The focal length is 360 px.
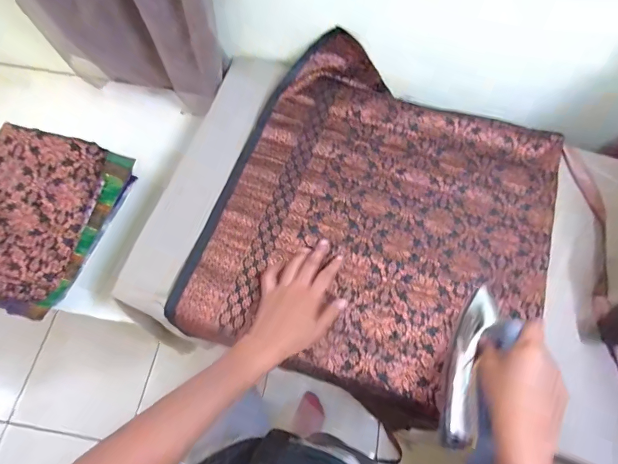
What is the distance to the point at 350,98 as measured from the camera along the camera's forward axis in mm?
623

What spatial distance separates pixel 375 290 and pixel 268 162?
267 mm

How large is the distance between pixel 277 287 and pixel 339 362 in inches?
5.06

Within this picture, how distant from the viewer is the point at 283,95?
62.1 centimetres

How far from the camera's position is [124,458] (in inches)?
11.92

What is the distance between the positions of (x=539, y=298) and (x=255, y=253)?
0.413 m

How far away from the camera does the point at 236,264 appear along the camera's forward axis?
0.520m

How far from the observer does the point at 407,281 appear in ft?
1.676

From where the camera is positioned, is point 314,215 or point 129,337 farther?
point 129,337

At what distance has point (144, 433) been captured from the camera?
12.86 inches

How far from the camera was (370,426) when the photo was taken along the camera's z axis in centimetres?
118.4

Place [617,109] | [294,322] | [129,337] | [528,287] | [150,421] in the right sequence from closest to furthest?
[150,421] < [294,322] < [528,287] < [617,109] < [129,337]

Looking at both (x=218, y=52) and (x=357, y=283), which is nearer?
(x=357, y=283)

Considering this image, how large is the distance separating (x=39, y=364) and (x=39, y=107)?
1231mm

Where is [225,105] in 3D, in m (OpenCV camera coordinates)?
(-0.147, -0.221, 0.630)

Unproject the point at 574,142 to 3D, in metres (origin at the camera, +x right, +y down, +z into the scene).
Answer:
(0.539, -0.182, 0.704)

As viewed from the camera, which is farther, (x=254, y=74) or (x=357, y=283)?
(x=254, y=74)

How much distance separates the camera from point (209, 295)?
498mm

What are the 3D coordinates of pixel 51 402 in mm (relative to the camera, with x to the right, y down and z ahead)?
(-1253, 828, 1770)

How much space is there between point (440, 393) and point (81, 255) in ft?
1.951

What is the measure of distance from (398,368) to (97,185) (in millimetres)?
554

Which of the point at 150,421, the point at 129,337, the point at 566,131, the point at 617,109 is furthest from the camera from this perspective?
the point at 129,337

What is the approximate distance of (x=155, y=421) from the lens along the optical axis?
338 mm
